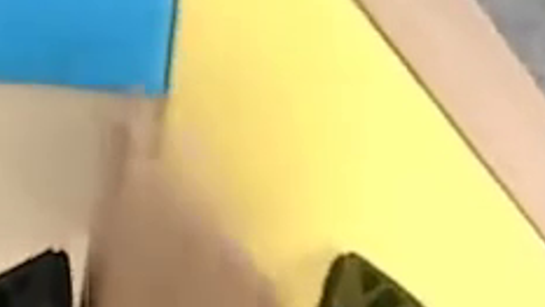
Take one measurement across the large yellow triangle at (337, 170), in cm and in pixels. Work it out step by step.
True span ≈ 2.9 cm
Edge pixels: (243, 245), (428, 99)
Apparent span = √((428 - 243)² + (245 - 99)²) = 236 px
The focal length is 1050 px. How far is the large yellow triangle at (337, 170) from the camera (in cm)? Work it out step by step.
Depth = focal length · true span / apparent span = 1050 · 2.9 / 236 = 12.9 cm
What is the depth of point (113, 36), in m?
0.120
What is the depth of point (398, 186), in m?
0.129
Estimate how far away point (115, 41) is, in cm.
12.1
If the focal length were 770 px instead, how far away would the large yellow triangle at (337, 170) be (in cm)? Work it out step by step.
Depth = focal length · true span / apparent span = 770 · 2.9 / 236 = 9.5 cm
